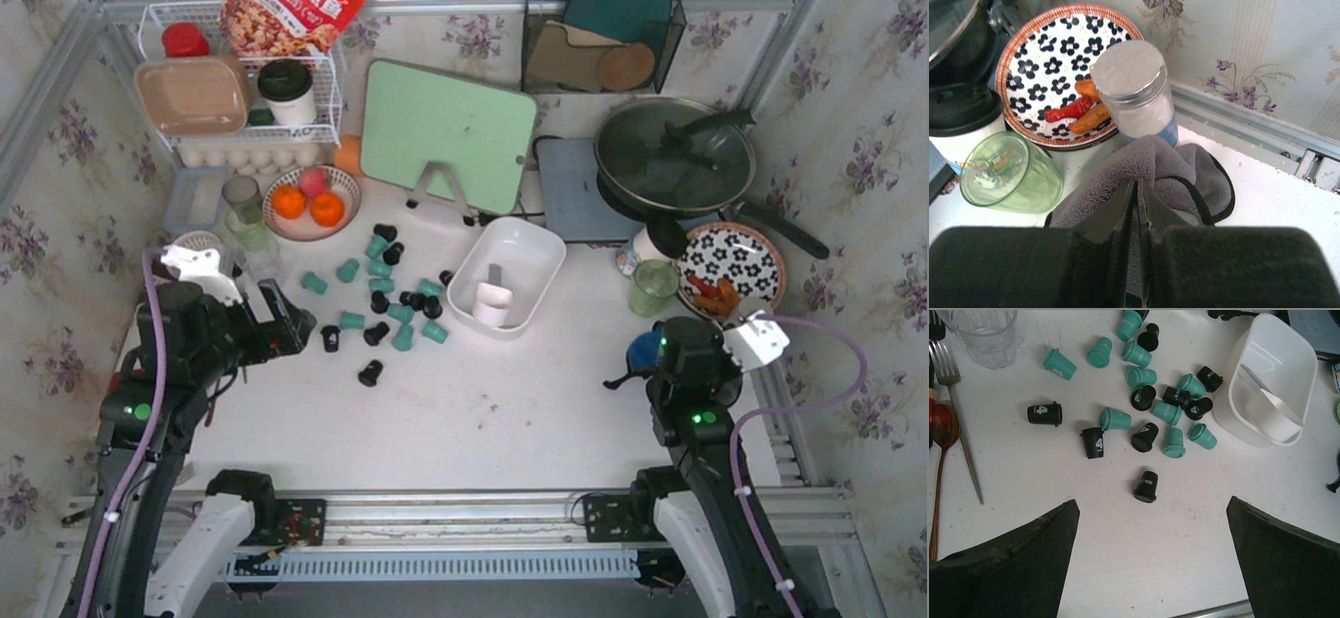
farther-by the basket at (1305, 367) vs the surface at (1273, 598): 15.8 in.
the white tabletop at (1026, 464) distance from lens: 14.1 in.
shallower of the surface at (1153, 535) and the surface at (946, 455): The surface at (946, 455).
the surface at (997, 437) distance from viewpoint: 13.8 in.
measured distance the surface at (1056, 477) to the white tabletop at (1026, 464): 1.8 in.
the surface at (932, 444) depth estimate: 12.8 in.
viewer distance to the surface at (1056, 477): 14.5 in.
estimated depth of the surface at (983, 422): 13.7 in.
